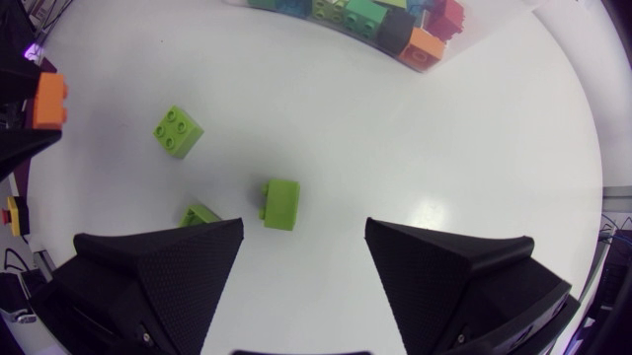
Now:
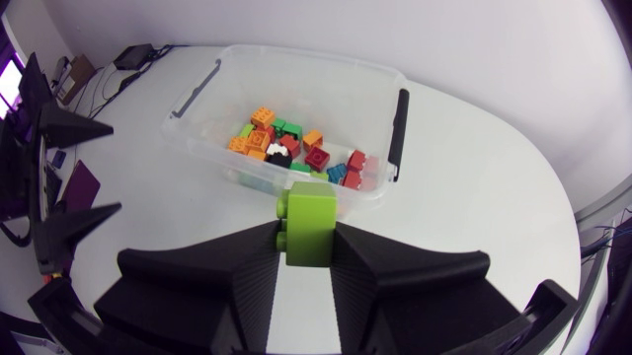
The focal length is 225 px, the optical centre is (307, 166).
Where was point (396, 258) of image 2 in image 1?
on the gripper
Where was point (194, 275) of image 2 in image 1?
on the gripper
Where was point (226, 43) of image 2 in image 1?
out of view
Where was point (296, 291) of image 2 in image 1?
[343, 194]
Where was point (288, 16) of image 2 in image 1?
out of view
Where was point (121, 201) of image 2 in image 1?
[74, 78]
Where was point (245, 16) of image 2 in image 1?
out of view
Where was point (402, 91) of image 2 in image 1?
out of view
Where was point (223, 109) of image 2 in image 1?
out of view
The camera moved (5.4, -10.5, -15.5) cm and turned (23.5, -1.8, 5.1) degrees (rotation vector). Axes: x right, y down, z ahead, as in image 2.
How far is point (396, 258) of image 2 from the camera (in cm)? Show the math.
Same point in image 1: it moves with the camera, so can't triangulate
Depth ≈ 5.2 cm
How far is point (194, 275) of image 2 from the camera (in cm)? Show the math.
Same point in image 1: it moves with the camera, so can't triangulate
Depth ≈ 3.9 cm
